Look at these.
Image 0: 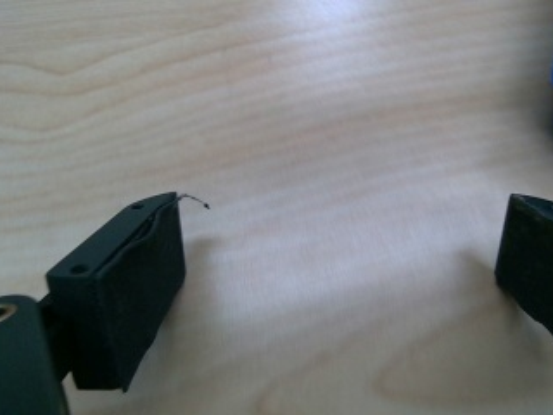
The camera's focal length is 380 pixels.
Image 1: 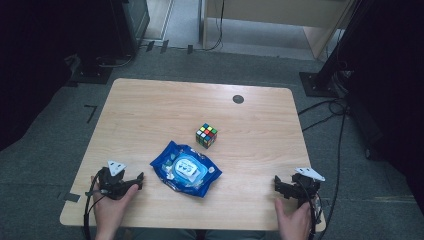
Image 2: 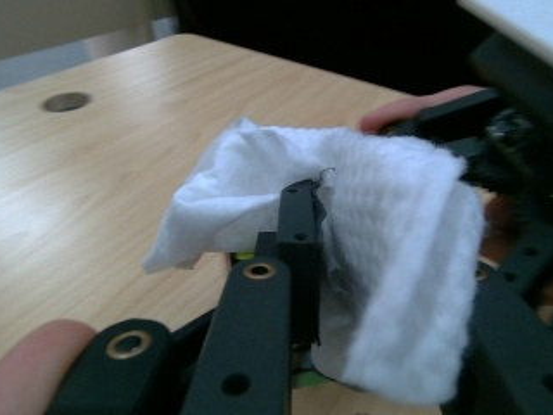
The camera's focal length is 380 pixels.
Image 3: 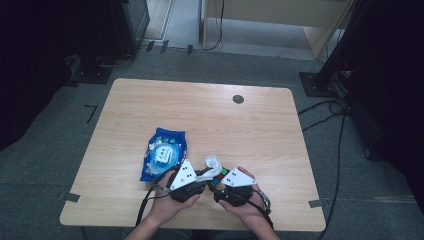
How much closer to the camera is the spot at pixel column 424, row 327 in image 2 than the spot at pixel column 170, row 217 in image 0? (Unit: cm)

2.6 cm

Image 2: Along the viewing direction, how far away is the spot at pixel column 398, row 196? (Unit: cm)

about 6.9 cm

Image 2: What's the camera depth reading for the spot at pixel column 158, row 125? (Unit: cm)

about 38.4 cm

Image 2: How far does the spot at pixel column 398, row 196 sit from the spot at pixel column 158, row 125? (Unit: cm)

about 35.4 cm

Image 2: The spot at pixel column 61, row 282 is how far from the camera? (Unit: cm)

about 23.8 cm

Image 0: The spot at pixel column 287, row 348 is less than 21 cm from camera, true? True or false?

true

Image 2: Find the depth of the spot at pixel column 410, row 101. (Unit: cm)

about 16.3 cm

